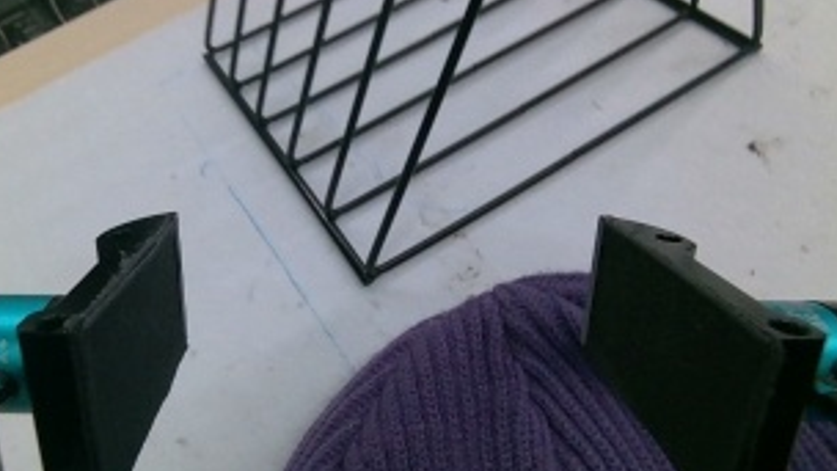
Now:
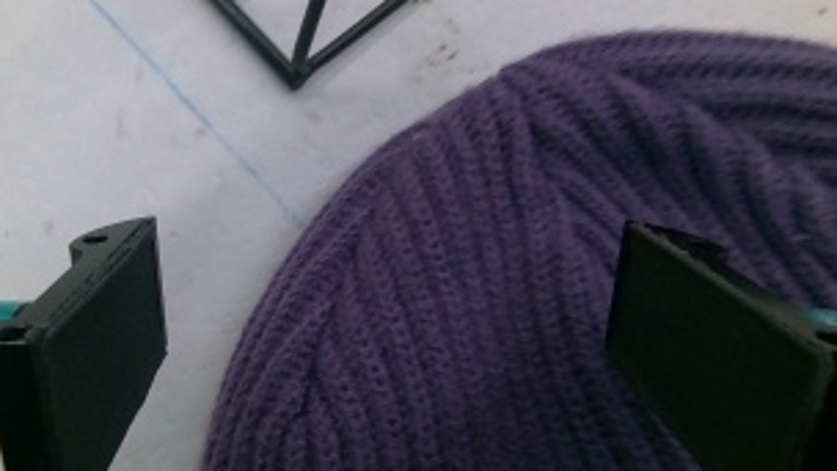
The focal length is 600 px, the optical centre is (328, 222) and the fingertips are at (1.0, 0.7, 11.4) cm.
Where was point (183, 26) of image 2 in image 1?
[301, 236]
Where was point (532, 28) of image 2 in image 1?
[535, 262]
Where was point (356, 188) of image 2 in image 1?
[390, 351]
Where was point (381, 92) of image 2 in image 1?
[423, 293]
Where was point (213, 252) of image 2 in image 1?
[295, 385]
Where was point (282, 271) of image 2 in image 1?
[335, 399]
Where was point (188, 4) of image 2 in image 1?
[307, 222]
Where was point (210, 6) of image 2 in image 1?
[320, 226]
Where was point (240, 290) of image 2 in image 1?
[308, 413]
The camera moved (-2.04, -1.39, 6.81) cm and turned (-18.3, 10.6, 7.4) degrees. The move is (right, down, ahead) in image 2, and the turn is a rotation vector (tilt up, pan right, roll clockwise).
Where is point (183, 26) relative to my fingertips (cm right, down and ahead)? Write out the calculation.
Same point in image 1: (301, 236)
Lens distortion: small, but the point shifts too little to triangulate reliably
Estimated depth ≈ 15.5 cm
Right of the camera = (x − centre x) × depth / focal length = (183 − 328) × 15.5 / 600 = -3.7 cm
Down from the camera = (y − centre y) × depth / focal length = (26 − 222) × 15.5 / 600 = -5.1 cm
From the fingertips = (right, down, depth) − fingertips = (-3.7, -5.1, 15.5) − (1.0, 0.7, 11.4) = (-4.7, -5.8, 4.1) cm
Between the fingers? no
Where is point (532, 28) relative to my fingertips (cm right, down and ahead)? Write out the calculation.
Same point in image 1: (535, 262)
Lens distortion: small
Without the rotation = (535, 262) rotated by (18.3, -10.6, -7.4) degrees = (412, 49)
Disparity in x = 412 − 532 = -120 px
Pixels from centre = 412 − 328 = 84 px
Depth = (focal length × move right − pixels from centre × move ahead) / disparity = (600 × (-2.04) − 84 × 6.81) / (-120) = (-1224 − 572.04) / (-120) = -1796.04 / (-120) = 15.0 cm
Right of the camera = (x − centre x) × depth / focal length = (532 − 328) × 15.0 / 600 = 5.1 cm
Down from the camera = (y − centre y) × depth / focal length = (28 − 222) × 15.0 / 600 = -4.8 cm
From the fingertips = (right, down, depth) − fingertips = (5.1, -4.8, 15.0) − (1.0, 0.7, 11.4) = (4.1, -5.5, 3.6) cm
Between the fingers? no
